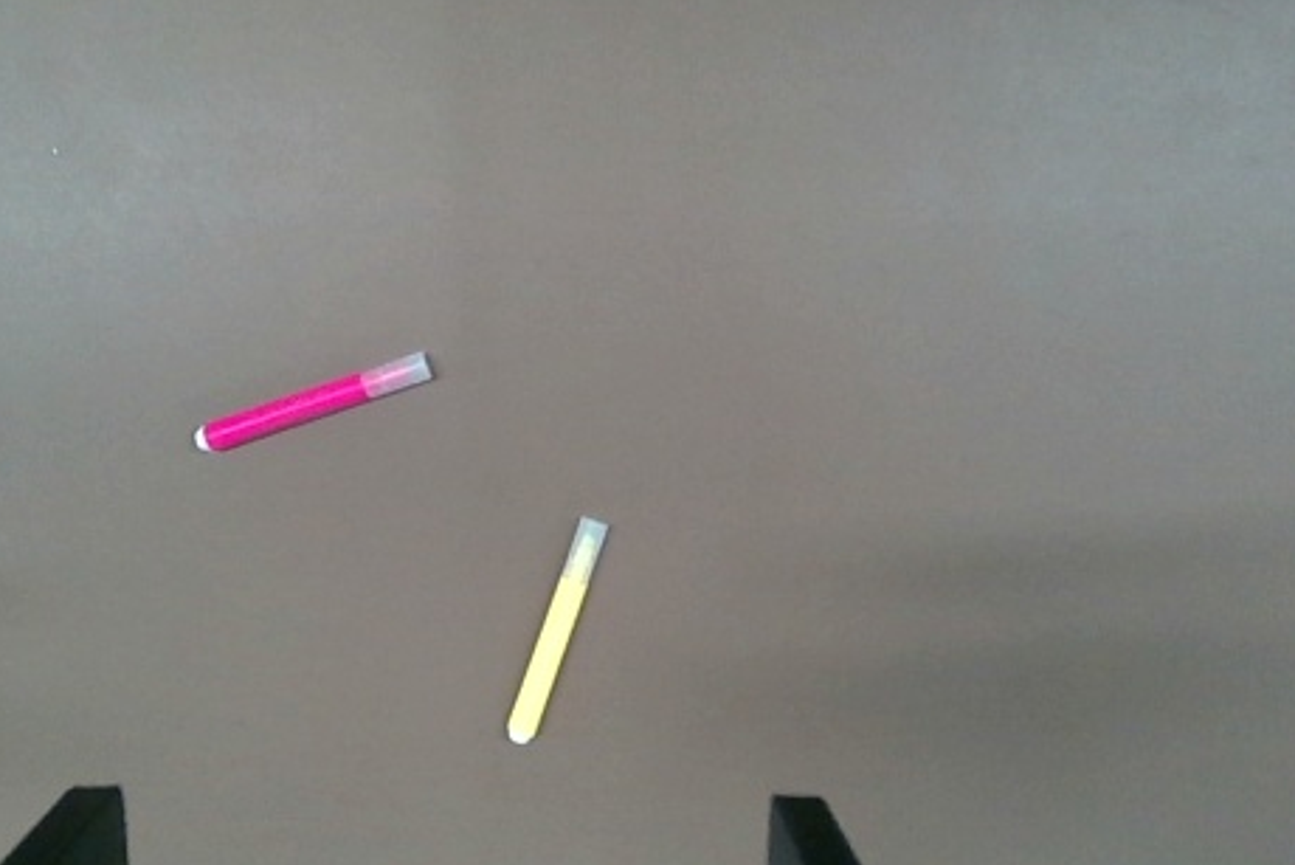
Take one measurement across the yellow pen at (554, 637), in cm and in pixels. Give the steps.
Physical size ≈ 13.3 cm
Opposite edges: (517, 743), (596, 523)
Size in the image = sqrt((596 - 517)^2 + (743 - 523)^2) = 234 px
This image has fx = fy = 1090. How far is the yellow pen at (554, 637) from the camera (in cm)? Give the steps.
Depth = focal length * physical size / size in the image = 1090 * 13.3 / 234 = 62.0 cm
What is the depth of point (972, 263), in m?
0.586
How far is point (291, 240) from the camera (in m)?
0.592
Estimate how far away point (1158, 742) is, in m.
0.611
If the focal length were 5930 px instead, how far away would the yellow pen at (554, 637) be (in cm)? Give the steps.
Depth = focal length * physical size / size in the image = 5930 * 13.3 / 234 = 337.0 cm
